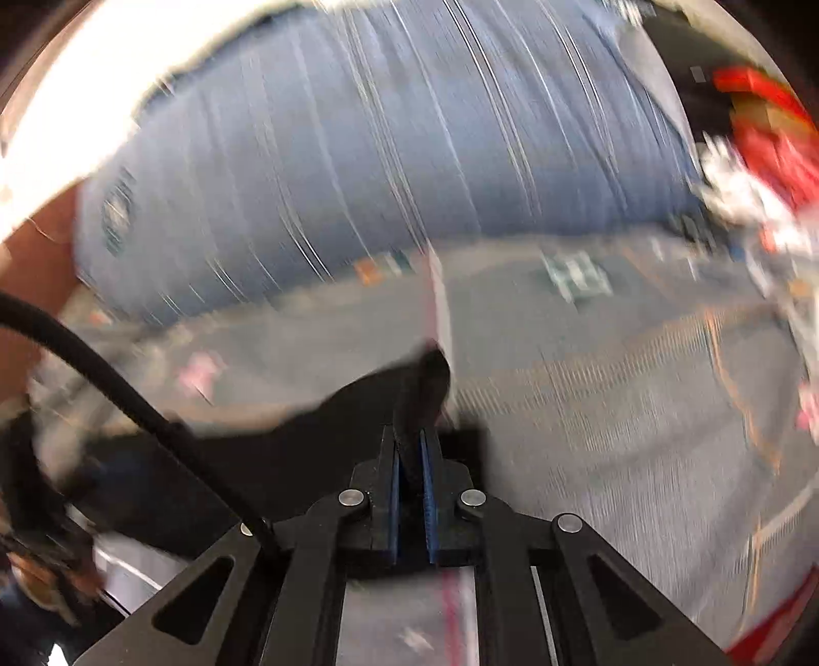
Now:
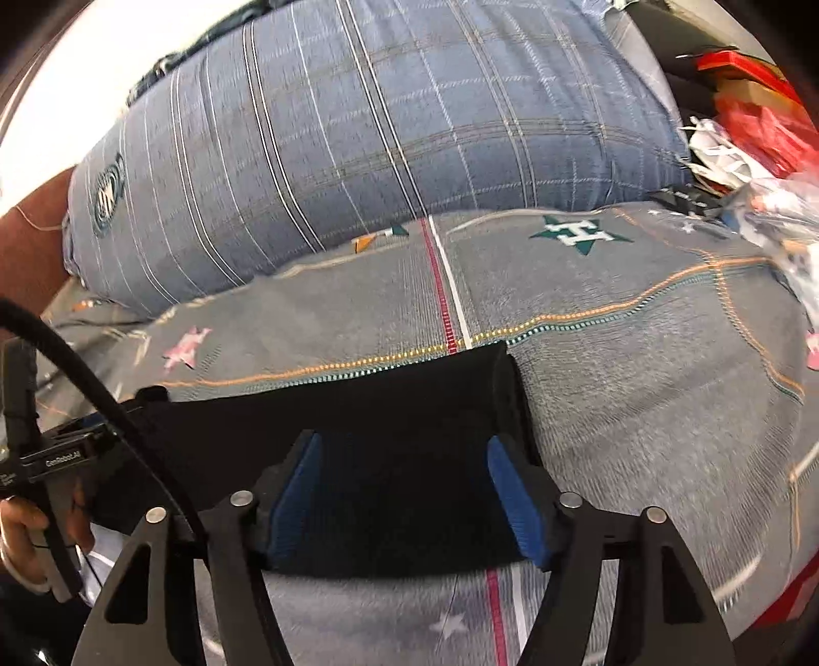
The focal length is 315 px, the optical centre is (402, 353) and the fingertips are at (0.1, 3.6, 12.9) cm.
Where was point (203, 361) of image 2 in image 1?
[219, 397]
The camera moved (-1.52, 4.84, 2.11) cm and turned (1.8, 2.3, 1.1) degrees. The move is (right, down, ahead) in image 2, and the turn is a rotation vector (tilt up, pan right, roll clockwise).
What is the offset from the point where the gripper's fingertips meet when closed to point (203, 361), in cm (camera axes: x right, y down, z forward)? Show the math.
Match in image 1: (219, 397)
Lens distortion: too large to triangulate
Estimated depth ≈ 28.7 cm
Right of the camera ≈ -21.1 cm
Down from the camera ≈ 0.9 cm
Offset = (right, down, depth) - fingertips = (-21.1, 0.9, 28.7) - (0.1, 3.6, 12.9) = (-21.2, -2.7, 15.8) cm
Would closing now pinch that exact spot? no
